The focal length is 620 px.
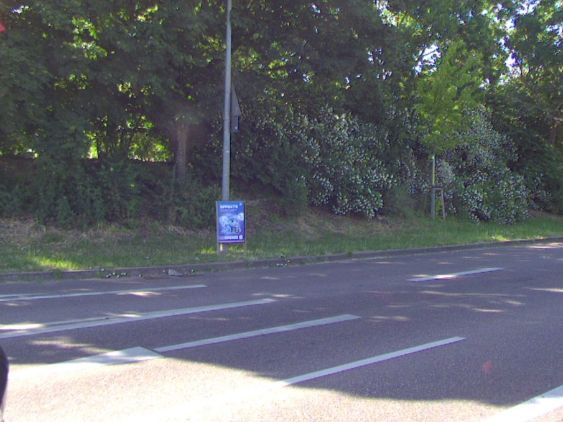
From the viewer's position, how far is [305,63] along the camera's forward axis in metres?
14.8

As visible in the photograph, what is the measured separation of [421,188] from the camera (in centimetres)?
2614

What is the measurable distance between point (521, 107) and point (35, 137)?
2408cm

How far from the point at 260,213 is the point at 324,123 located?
5605mm

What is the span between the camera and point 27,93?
11.9 m

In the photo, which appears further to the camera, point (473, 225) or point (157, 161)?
point (473, 225)

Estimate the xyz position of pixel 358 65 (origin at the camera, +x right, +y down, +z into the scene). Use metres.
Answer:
(2.05, -3.79, 16.78)

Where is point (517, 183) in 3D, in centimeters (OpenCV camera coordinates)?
(1030, -118, 2793)

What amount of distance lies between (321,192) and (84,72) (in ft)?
30.3

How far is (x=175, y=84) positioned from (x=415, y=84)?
40.9ft

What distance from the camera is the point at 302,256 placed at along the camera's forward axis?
1383 cm

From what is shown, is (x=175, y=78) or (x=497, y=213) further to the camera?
(x=497, y=213)

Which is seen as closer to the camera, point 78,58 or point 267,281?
point 267,281

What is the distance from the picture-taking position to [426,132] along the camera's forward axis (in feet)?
84.4

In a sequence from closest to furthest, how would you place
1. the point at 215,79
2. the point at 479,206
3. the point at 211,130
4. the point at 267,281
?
the point at 267,281 < the point at 215,79 < the point at 211,130 < the point at 479,206

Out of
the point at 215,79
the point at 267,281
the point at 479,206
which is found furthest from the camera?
the point at 479,206

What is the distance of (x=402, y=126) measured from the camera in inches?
1015

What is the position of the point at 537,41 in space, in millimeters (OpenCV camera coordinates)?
(11407, -7293, 28295)

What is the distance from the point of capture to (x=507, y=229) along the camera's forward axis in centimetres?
2171

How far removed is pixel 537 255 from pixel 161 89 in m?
9.93

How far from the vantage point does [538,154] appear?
31.4 meters

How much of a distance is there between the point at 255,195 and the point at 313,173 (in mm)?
2250

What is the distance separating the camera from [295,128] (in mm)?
21191
